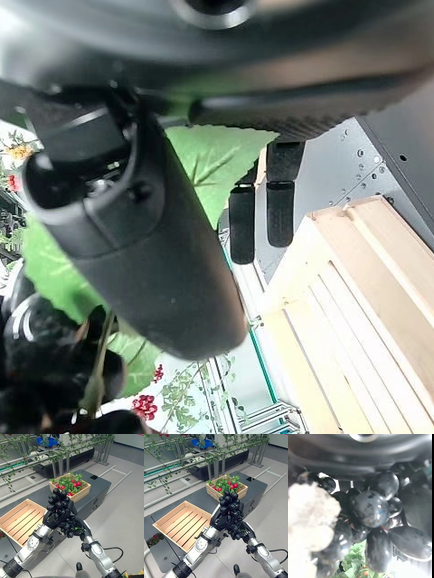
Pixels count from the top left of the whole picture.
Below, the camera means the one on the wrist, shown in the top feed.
Query: What is the distance between the camera and pixel (97,323), in m? Round it. Reply in plain English.
Result: Depth: 0.09 m.
Query: Tell me the distance from the viewpoint to pixel (315,388). [m] Round it. Reply in plain English.
Result: Estimated at 0.61 m.
Query: Which is more close to camera, pixel (79,38) or pixel (329,165)? Reply in plain English.
Result: Pixel (79,38), I think.
Query: depth check: pixel (88,278) vs pixel (381,178), which is farther
Reply in plain English.
Result: Pixel (381,178).
Query: How far would I have to move to get from pixel (79,38) to pixel (88,278) in a straight line, in m? Round it. Reply in plain English.
Result: 0.05 m or so.
Query: Need depth of pixel (138,328) from the camera. [m] Round it. Reply in plain English.
Result: 0.07 m.
Query: Distance between pixel (97,323) and pixel (329,165) please
[m] Round it. Reply in plain English.
Result: Somewhere around 0.53 m.
